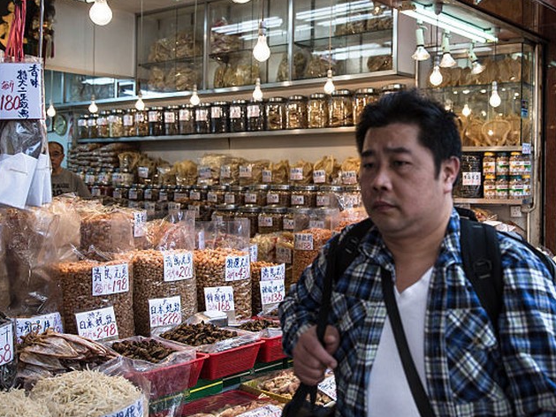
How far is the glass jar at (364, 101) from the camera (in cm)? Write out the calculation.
Opposite edges: (378, 93), (353, 124)
True span ≈ 47.4 cm
Apparent span = sqrt((378 - 353)^2 + (124 - 93)^2) = 40 px
Focal length ≈ 670 px
Distance = focal length * true span / apparent span = 670 * 47.4 / 40 = 794.0 cm
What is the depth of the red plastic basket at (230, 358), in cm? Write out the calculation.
Opposite edges: (201, 369), (258, 354)
True span ≈ 28.4 cm
Apparent span = sqrt((258 - 201)^2 + (369 - 354)^2) = 59 px
Distance = focal length * true span / apparent span = 670 * 28.4 / 59 = 322.5 cm
